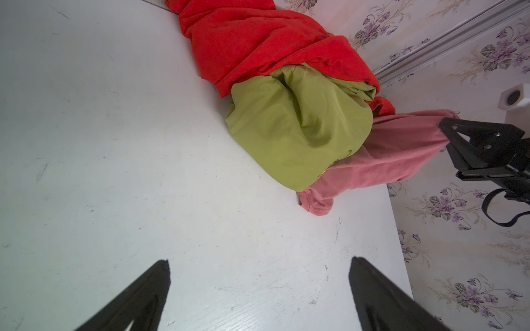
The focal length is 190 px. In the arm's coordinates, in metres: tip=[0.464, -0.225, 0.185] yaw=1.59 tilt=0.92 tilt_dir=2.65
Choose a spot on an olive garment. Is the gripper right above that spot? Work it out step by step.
Olive garment: pixel (295, 129)
Going straight down, the gripper lands at: (184, 243)
Gap right in the picture ≈ 0.110 m
Gap up in the picture ≈ 0.138 m
Picture right, in the arm's axes = (cos(yaw), sin(yaw)) = (cos(1.59), sin(1.59)) = (-0.019, 1.000)
Picture up, in the arm's axes = (-sin(yaw), cos(yaw)) = (-1.000, -0.019)
Move = gap right × picture right + gap up × picture up = 0.110 × (-0.019, 1.000) + 0.138 × (-1.000, -0.019) = (-0.140, 0.107) m
New position = tip + move = (0.464, -0.225) + (-0.140, 0.107) = (0.324, -0.118) m
Length of the move = √((-0.140)² + 0.107²) = 0.176 m
Lined up (within 0.02 m)? 0.176 ≥ 0.02, so no
